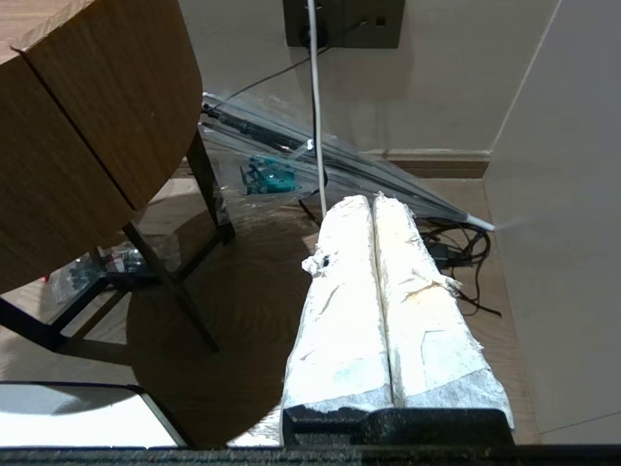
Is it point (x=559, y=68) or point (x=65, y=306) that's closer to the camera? Point (x=559, y=68).
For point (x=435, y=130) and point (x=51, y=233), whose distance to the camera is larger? Point (x=435, y=130).
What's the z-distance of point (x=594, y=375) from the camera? 503 millimeters.
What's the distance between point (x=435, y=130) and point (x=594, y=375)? 513 millimeters.
